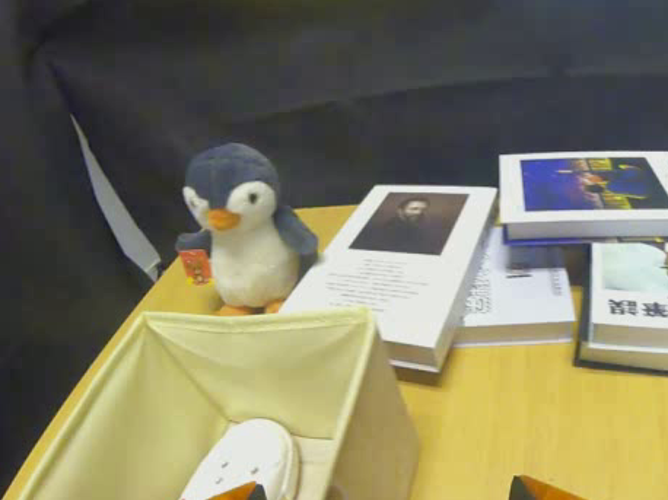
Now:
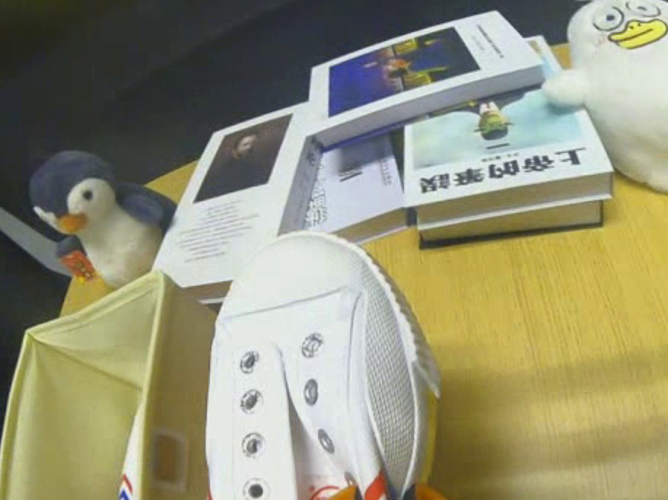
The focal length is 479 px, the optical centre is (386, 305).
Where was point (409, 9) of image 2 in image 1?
[592, 119]
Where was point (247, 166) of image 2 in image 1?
[414, 231]
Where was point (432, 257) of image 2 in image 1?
[584, 377]
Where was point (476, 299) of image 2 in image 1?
[620, 425]
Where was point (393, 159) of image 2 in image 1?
[565, 271]
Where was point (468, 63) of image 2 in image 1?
[663, 199]
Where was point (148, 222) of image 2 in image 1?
[295, 249]
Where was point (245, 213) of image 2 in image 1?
[411, 278]
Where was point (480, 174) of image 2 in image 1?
[666, 310]
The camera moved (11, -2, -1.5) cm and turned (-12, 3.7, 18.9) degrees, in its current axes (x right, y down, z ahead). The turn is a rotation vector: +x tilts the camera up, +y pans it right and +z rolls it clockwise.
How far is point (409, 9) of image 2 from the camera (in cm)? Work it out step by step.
Match in image 1: (592, 119)
Lens distortion: too large to triangulate
Depth: about 55.2 cm
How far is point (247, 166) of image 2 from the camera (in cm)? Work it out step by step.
Match in image 1: (414, 231)
Lens distortion: too large to triangulate
Depth: about 50.6 cm
